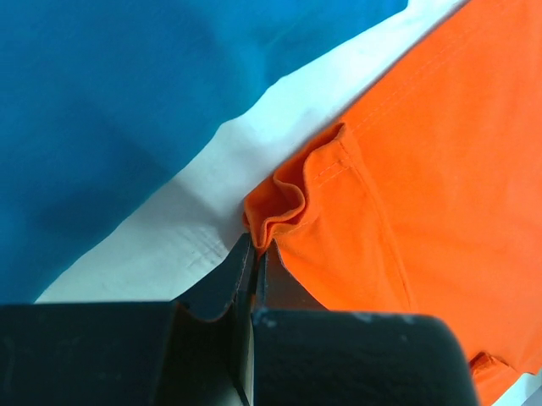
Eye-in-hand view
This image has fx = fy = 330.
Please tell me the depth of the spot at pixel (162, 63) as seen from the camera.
8.3 centimeters.

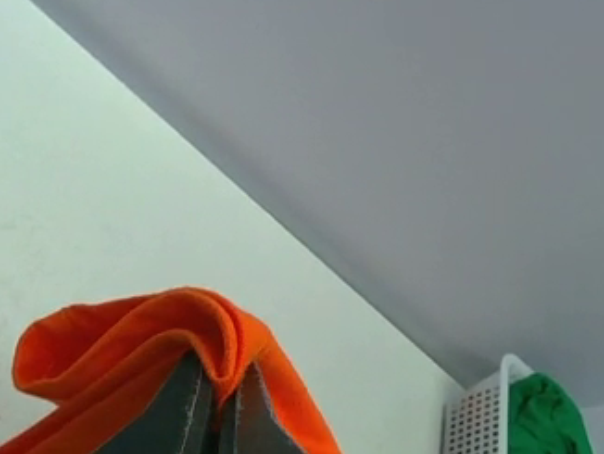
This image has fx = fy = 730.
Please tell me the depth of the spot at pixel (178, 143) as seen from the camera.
74.4 centimeters.

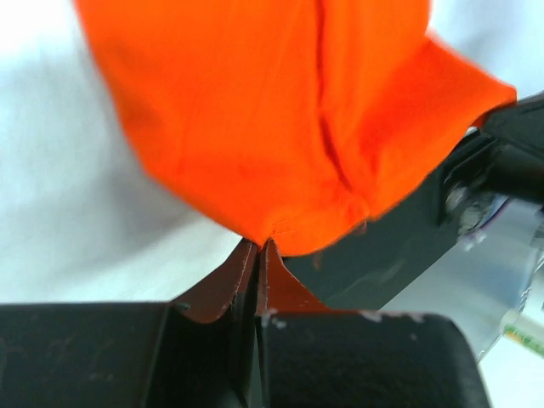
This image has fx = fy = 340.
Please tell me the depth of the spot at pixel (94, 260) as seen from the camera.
16.1 centimeters.

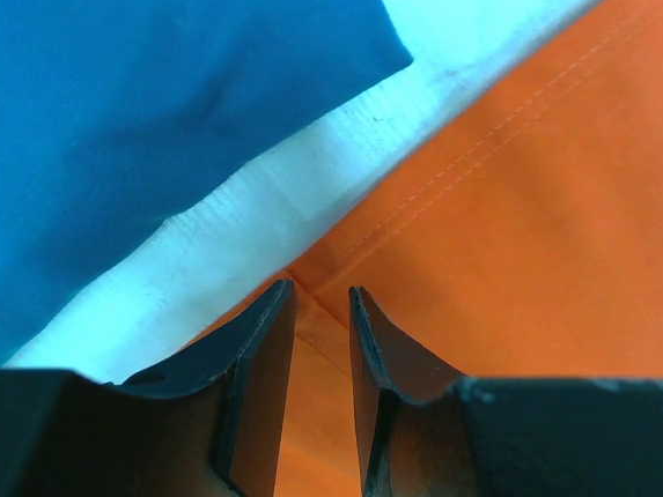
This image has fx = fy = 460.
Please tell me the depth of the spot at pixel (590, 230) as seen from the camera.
16.5 centimeters.

